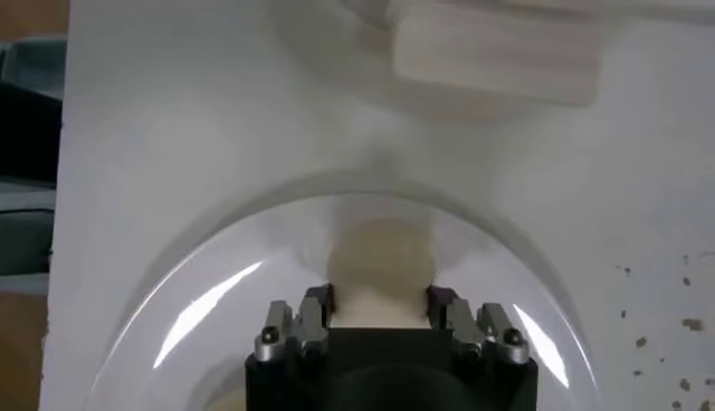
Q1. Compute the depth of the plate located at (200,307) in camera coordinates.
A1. 23.2cm

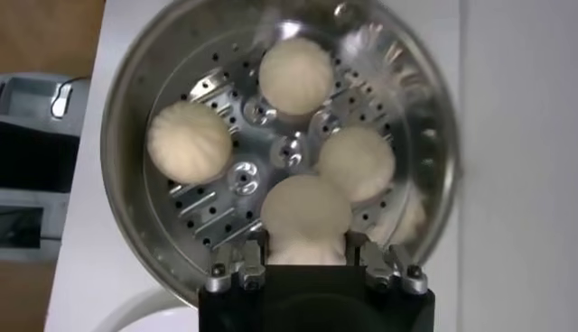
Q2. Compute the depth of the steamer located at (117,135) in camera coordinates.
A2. 23.3cm

